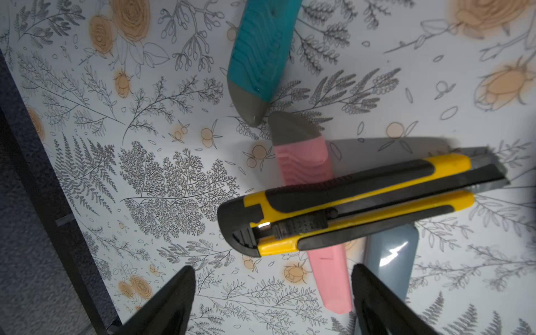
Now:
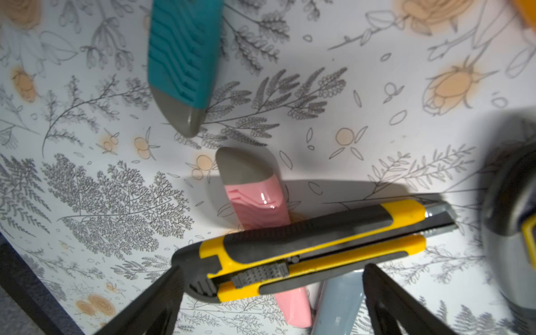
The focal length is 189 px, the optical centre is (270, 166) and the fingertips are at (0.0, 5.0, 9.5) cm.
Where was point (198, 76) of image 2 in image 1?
[270, 73]
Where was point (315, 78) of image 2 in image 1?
[370, 77]
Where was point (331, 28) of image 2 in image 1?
[388, 35]
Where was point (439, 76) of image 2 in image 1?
[491, 74]
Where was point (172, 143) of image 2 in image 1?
[233, 133]
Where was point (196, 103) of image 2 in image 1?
[264, 96]
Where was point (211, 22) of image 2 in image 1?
[287, 31]
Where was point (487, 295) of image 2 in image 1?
out of view
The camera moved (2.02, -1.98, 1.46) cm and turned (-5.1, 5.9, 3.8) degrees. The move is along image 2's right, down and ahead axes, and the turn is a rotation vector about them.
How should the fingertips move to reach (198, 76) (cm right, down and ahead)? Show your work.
In image 1: (270, 73)
Lens distortion: small
Without the rotation = (270, 73) rotated by (5.1, -5.9, -3.8) degrees = (243, 51)
Parallax in x = 243 - 198 = 45 px
Pixels from centre = 243 - 270 = -27 px
Depth = (focal length × move right - pixels from centre × move ahead) / parallax = (189 × 2.02 - (-27) × 1.46) / 45 = (381.78 - (-39.42)) / 45 = 421.2 / 45 = 9.4 cm
Right of the camera ≈ -3.6 cm
Down from the camera ≈ -4.2 cm
From the fingertips = (right, down, depth) - fingertips = (-3.6, -4.2, 9.4) - (0.0, 5.0, 9.5) = (-3.6, -9.2, -0.1) cm
Would closing now pinch that exact spot? no
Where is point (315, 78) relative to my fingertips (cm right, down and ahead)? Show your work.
In image 1: (370, 77)
Lens distortion: small
Without the rotation = (370, 77) rotated by (5.1, -5.9, -3.8) degrees = (344, 54)
Parallax in x = 344 - 315 = 29 px
Pixels from centre = 344 - 270 = 74 px
Depth = (focal length × move right - pixels from centre × move ahead) / parallax = (189 × 2.02 - 74 × 1.46) / 29 = (381.78 - 108.04) / 29 = 273.74 / 29 = 9.4 cm
Right of the camera ≈ 2.2 cm
Down from the camera ≈ -4.1 cm
From the fingertips = (right, down, depth) - fingertips = (2.2, -4.1, 9.4) - (0.0, 5.0, 9.5) = (2.2, -9.1, -0.1) cm
Would closing now pinch that exact spot? no
